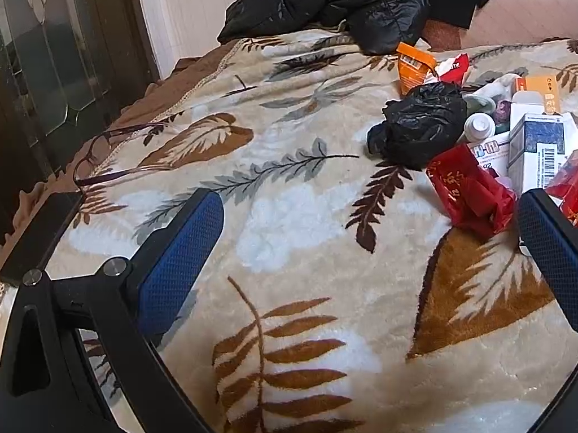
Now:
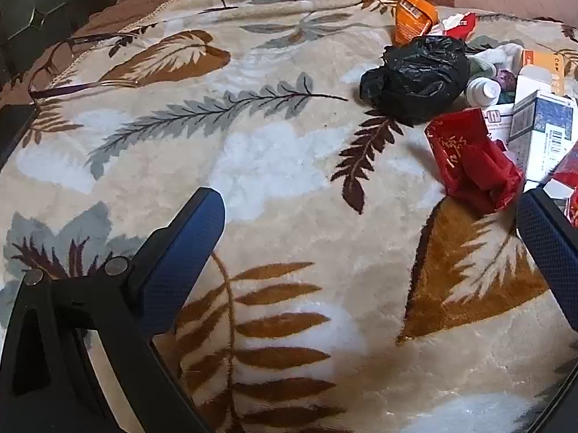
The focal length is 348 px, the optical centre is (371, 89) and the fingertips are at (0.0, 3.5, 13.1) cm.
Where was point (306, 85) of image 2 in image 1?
[321, 149]
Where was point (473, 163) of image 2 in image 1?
[470, 194]
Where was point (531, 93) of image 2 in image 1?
[521, 118]
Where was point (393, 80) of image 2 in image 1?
[395, 132]
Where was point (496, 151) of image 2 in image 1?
[488, 179]
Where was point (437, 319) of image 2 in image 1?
[444, 336]
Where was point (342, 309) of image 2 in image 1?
[356, 334]
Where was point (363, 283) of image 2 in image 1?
[375, 311]
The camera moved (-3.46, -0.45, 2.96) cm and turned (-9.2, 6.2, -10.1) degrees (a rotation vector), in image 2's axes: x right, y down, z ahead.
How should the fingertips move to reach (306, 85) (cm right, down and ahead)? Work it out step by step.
Match in image 1: (321, 149)
Lens distortion: small
With the camera's turn undone = (321, 149) rotated by (9.2, -6.2, 10.1) degrees = (278, 80)
Shift in x = 278 − 306 = -28 px
Pixels from centre = 278 − 371 = -93 px
Depth = (focal length × move right − pixels from centre × move ahead) ÷ shift = (348 × (-3.46) − (-93) × 2.96) ÷ (-28) = (-1204.08 − (-275.28)) ÷ (-28) = -928.8 ÷ (-28) = 33.2 cm
Right of the camera = (x − centre x) × depth ÷ focal length = (306 − 371) × 33.2 ÷ 348 = -6.2 cm
Down from the camera = (y − centre y) × depth ÷ focal length = (85 − 89) × 33.2 ÷ 348 = -0.4 cm
Offset = (right, down, depth) − fingertips = (-6.2, -0.4, 33.2) − (0.0, 3.5, 13.1) = (-6.2, -3.9, 20.1) cm
Is that point where the fingertips would close? no
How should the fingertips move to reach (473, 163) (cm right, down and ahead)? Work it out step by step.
Match in image 1: (470, 194)
Lens distortion: small
With the camera's turn undone = (470, 194) rotated by (9.2, -6.2, 10.1) degrees = (414, 145)
Shift in x = 414 − 473 = -59 px
Pixels from centre = 414 − 371 = 43 px
Depth = (focal length × move right − pixels from centre × move ahead) ÷ shift = (348 × (-3.46) − 43 × 2.96) ÷ (-59) = (-1204.08 − 127.28) ÷ (-59) = -1331.36 ÷ (-59) = 22.6 cm
Right of the camera ≈ 6.9 cm
Down from the camera ≈ 5.0 cm
Offset = (right, down, depth) − fingertips = (6.9, 5.0, 22.6) − (0.0, 3.5, 13.1) = (6.9, 1.5, 9.5) cm
Is that point where the fingertips would close? no
